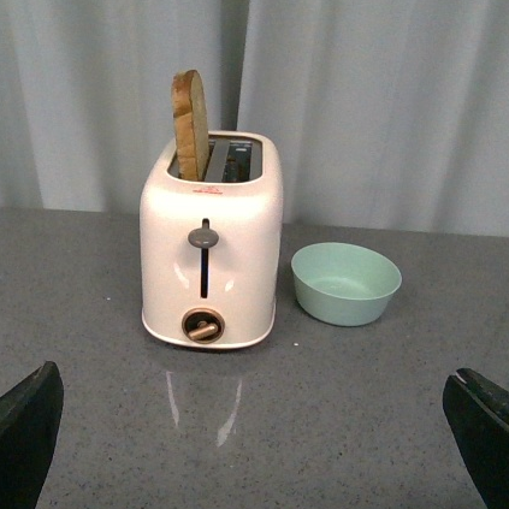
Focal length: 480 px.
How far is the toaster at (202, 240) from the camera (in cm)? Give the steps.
Real size ≈ 12.0 cm
Edge pixels: (141, 240), (279, 240)
Size in pixels = 279 − 141 = 138 px
Distance = focal length × real size ÷ size in pixels = 480 × 12.0 ÷ 138 = 41.7 cm
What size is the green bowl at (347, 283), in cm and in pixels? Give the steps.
Real size ≈ 11.1 cm
Edge pixels: (295, 284), (400, 284)
Size in pixels = 400 − 295 = 105 px
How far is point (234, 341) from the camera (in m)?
0.450
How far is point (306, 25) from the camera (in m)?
0.589
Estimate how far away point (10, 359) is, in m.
0.461
